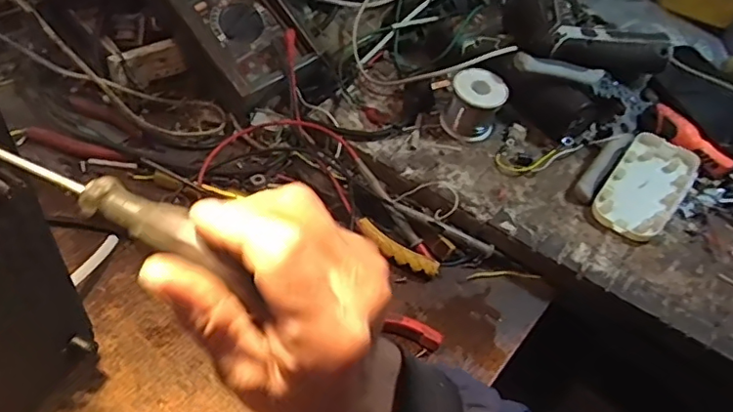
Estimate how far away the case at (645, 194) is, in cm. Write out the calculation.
Edge pixels: (674, 144), (617, 233)
Physical size: about 9.8 cm
Size in the image = sqrt((674 - 617)^2 + (233 - 144)^2) = 106 px
Focal length: about 570 px
Distance = focal length * physical size / size in the image = 570 * 9.8 / 106 = 52.7 cm
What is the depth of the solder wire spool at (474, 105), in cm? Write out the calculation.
Edge pixels: (487, 70), (455, 139)
Physical size: about 7.6 cm
Size in the image = sqrt((487 - 455)^2 + (139 - 70)^2) = 76 px
Distance = focal length * physical size / size in the image = 570 * 7.6 / 76 = 57.0 cm
